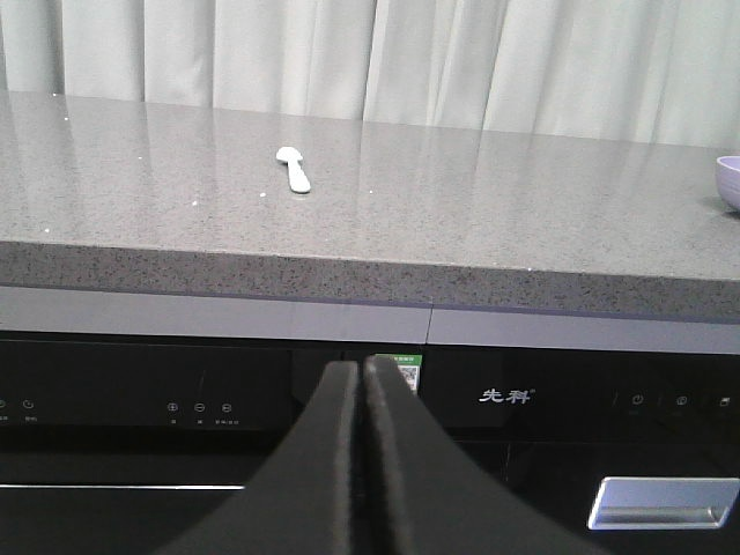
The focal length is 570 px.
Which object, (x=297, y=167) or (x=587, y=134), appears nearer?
(x=297, y=167)

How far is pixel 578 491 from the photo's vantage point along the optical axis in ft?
2.048

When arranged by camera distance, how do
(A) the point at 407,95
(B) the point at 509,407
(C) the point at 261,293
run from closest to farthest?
(C) the point at 261,293, (B) the point at 509,407, (A) the point at 407,95

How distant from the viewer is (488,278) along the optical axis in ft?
1.620

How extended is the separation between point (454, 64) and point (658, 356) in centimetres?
65.8

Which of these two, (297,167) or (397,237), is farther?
(297,167)

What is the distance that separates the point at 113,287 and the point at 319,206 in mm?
216

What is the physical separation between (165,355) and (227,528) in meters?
0.480

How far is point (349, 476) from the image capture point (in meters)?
0.079

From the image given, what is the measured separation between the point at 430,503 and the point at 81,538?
637 millimetres

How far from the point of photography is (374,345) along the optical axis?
0.530 meters

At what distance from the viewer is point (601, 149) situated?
100.3 cm

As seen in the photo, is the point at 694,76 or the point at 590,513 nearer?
the point at 590,513

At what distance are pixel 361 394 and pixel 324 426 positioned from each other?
1.7cm

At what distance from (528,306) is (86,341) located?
0.387m

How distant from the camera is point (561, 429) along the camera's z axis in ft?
1.925

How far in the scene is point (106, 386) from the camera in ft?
1.705

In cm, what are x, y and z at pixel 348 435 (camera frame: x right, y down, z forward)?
(-0.1, 2.8, 8.8)

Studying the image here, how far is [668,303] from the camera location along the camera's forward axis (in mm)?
514

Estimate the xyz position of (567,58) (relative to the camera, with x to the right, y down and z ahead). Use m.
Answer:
(0.389, -0.361, 1.069)

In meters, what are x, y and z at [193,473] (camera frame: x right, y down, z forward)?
(-0.155, 0.209, 0.551)

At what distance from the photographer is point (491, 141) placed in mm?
984

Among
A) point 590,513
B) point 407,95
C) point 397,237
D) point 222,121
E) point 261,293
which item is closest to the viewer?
point 261,293
